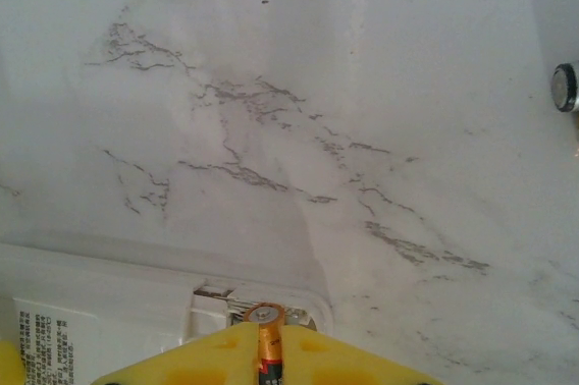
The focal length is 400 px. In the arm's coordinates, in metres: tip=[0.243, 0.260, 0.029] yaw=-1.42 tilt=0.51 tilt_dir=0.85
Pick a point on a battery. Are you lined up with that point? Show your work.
Battery: at (269, 354)
Where the gripper would land: (285, 326)
Offset right in the image ≈ 0.000 m
Offset up in the image ≈ -0.002 m
Image right, in the arm's axes = (cos(yaw), sin(yaw)) = (cos(-1.42), sin(-1.42)) = (0.150, -0.989)
Image up, in the arm's axes = (-sin(yaw), cos(yaw)) = (0.989, 0.150)
Move = offset right × image right + offset up × image up = 0.000 × (0.150, -0.989) + (-0.002) × (0.989, 0.150) = (-0.002, 0.000) m
New position = tip + move = (0.243, 0.260) + (-0.002, 0.000) = (0.241, 0.260) m
Length of the move = √((-0.002)² + 0.000²) = 0.002 m
Lined up (within 0.02 m)? 0.002 < 0.02, so yes
